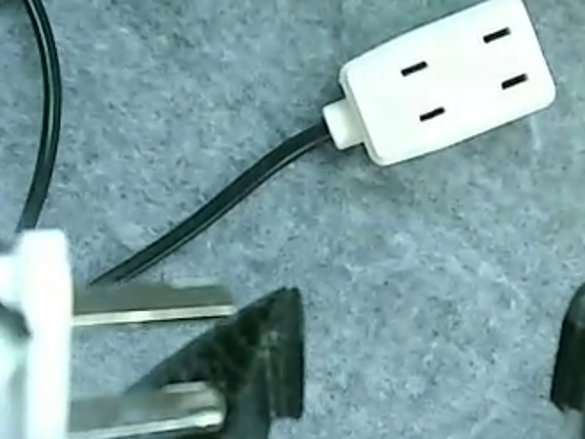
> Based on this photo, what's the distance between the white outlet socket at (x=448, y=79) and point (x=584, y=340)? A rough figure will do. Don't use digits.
Four inches
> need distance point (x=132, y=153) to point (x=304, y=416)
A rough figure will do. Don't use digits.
Three inches
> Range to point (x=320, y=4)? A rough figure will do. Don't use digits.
Nine inches
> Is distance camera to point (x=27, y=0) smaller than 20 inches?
Yes
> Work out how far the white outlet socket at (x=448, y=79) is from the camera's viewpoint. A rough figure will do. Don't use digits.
Eight inches
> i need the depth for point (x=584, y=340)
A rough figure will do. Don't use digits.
Five inches
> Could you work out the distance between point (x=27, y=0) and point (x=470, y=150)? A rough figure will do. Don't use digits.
Five inches
